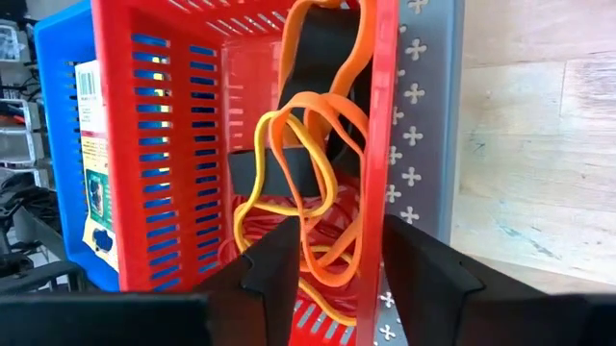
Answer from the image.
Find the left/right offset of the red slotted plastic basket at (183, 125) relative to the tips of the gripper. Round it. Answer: left: 8 cm
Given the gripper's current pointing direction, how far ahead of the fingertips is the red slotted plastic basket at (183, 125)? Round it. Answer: around 7 cm
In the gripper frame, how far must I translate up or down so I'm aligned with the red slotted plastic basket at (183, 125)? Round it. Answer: up: 2 cm
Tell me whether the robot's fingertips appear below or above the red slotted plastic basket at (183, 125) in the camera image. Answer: below
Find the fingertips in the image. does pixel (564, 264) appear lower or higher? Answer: lower
